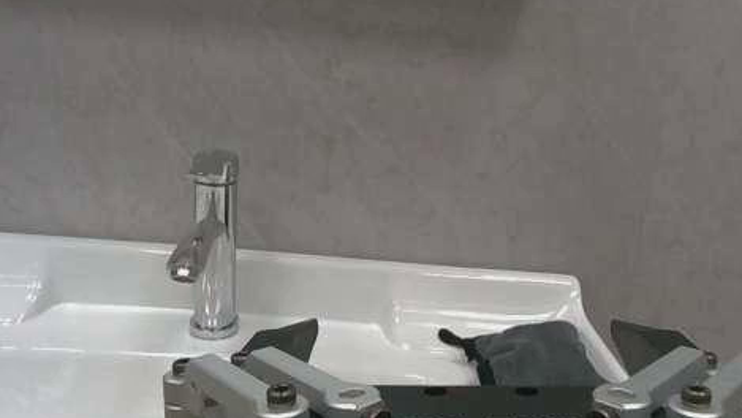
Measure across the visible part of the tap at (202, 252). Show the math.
Actual size ≈ 18.9 cm
Edges: (202, 152), (202, 338)
Size in pixels = 338 − 152 = 186 px
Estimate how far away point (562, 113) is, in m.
0.652
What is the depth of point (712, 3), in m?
0.631
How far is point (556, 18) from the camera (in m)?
0.628
